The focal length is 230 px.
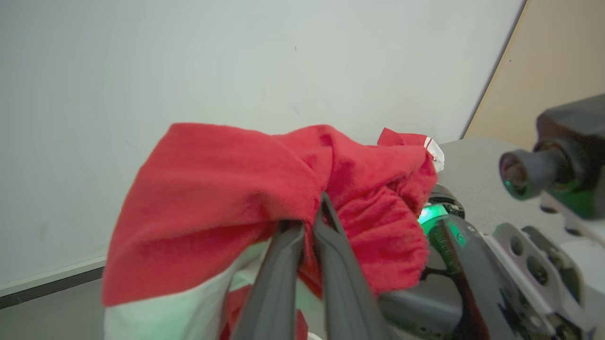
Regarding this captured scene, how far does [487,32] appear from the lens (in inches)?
40.01

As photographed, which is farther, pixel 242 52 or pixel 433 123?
pixel 433 123

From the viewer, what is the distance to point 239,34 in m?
0.51

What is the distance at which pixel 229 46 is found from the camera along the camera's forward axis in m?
0.51

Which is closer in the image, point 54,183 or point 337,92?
point 54,183

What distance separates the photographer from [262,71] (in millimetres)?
572

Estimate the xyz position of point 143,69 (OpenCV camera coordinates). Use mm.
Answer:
(-315, -221, 442)

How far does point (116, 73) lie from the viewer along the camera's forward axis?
423mm

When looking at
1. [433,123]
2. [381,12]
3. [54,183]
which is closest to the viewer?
[54,183]

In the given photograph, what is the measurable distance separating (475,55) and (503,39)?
0.901 ft

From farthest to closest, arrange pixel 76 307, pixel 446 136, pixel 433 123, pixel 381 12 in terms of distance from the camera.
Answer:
pixel 446 136, pixel 433 123, pixel 381 12, pixel 76 307

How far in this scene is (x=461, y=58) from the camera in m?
1.00

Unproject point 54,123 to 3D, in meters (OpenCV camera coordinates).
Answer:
(-0.465, -0.107, 0.403)

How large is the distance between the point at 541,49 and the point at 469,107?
38.9 centimetres

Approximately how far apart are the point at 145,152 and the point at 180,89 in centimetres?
16.6

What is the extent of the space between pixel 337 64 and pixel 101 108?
0.59m

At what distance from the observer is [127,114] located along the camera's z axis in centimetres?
46.4

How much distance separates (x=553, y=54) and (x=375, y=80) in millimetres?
1093

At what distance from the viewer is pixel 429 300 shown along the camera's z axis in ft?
0.32

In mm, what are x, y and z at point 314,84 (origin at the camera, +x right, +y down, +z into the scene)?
(35, -282, 672)

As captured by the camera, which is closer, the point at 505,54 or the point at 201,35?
the point at 201,35

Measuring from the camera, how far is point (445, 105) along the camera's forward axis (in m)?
1.12

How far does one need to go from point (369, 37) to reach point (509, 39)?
3.544ft
